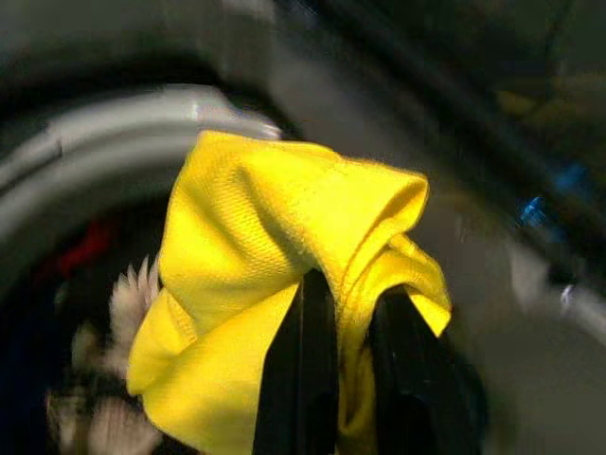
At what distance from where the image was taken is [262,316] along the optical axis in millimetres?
104

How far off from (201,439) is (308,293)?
6.9 centimetres

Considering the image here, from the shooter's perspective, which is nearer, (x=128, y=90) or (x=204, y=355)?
(x=204, y=355)

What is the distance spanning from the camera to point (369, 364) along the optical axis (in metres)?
0.080

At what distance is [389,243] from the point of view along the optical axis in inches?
3.60

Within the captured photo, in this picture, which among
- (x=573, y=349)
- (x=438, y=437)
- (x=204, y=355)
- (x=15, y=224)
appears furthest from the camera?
(x=15, y=224)

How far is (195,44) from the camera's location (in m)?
0.303

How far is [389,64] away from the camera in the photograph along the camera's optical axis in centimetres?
21.7

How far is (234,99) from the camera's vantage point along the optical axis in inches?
12.41

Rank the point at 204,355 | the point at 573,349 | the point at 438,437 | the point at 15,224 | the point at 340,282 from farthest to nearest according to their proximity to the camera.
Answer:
the point at 15,224 → the point at 573,349 → the point at 204,355 → the point at 340,282 → the point at 438,437

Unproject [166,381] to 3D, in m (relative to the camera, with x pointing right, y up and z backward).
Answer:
(-0.046, -0.053, -0.127)

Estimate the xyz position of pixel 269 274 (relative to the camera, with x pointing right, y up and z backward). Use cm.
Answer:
(-0.9, -1.4, -10.3)

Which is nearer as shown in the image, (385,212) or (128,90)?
(385,212)

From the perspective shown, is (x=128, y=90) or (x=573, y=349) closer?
(x=573, y=349)

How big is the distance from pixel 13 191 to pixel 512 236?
1.142 ft

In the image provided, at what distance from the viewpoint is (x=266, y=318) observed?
10.2 centimetres

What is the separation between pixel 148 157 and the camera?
0.338m

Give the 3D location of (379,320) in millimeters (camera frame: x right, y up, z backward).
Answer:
(15, -20, -78)

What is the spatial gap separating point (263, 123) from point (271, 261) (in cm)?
22.6

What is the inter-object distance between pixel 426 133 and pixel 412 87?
0.091ft

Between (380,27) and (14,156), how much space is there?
0.285 m

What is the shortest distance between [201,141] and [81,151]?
241 mm

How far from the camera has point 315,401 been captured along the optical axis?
6.5 centimetres
